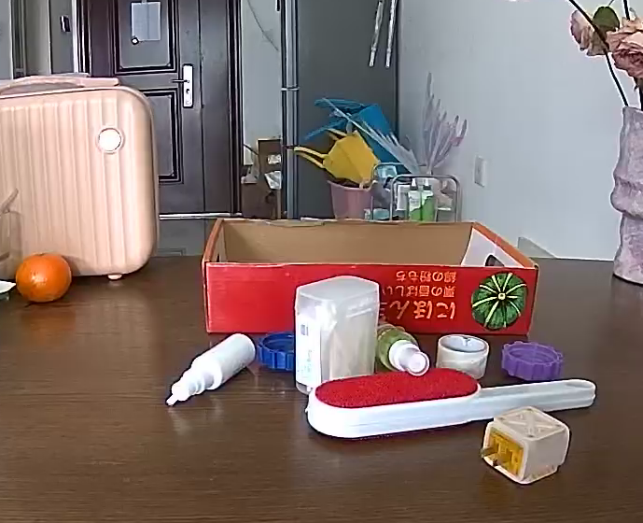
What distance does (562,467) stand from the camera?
43.2cm

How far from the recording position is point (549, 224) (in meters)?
1.730

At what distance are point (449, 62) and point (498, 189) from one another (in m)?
0.708

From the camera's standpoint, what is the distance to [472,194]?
2326 mm

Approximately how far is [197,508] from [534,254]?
62.19 inches

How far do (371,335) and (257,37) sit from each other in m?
4.635

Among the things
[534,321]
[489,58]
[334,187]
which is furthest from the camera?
[334,187]

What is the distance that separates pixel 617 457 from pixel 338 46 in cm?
306.3

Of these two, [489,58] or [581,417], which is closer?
[581,417]

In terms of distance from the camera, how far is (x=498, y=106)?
6.764 ft

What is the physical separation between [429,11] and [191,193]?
108.83 inches

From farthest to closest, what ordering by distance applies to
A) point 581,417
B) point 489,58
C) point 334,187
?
point 334,187 > point 489,58 > point 581,417

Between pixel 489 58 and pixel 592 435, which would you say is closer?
pixel 592 435

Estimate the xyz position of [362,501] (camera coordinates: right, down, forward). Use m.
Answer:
(0.026, 0.138, 0.392)

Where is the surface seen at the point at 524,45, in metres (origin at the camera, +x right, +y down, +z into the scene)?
(0.575, -0.614, 1.844)

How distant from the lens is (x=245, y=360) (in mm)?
560

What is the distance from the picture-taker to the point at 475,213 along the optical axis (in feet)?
7.507

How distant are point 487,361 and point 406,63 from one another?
2787mm

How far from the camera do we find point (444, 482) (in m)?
0.414

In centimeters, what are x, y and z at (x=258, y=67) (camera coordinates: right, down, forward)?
(-42.6, -140.0, 489.2)

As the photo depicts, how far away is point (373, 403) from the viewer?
0.458m

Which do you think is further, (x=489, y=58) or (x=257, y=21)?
(x=257, y=21)

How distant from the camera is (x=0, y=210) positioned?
74.6 cm
